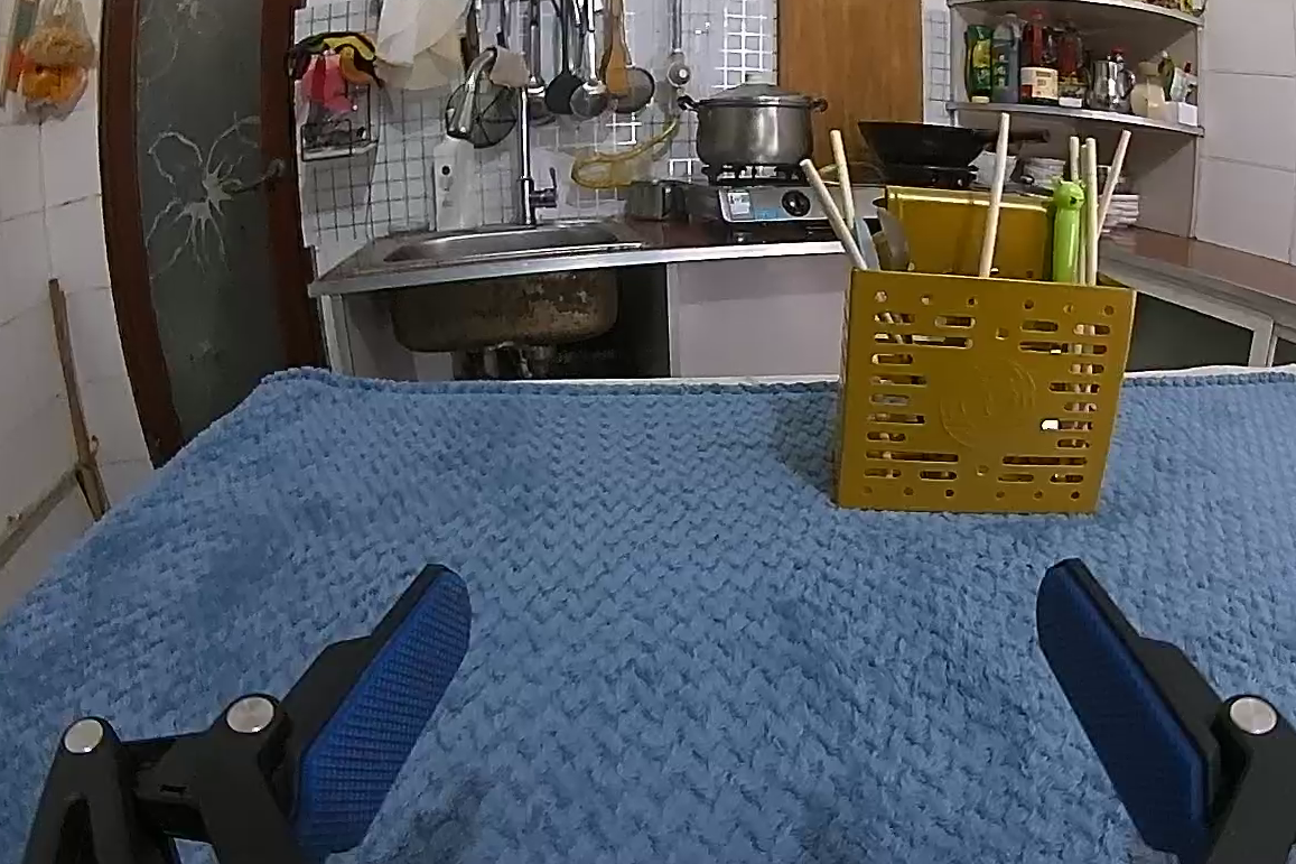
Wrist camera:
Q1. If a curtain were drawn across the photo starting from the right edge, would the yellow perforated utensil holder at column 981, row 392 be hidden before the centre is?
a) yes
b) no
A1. a

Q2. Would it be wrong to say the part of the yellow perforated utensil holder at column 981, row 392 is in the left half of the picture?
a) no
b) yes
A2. b

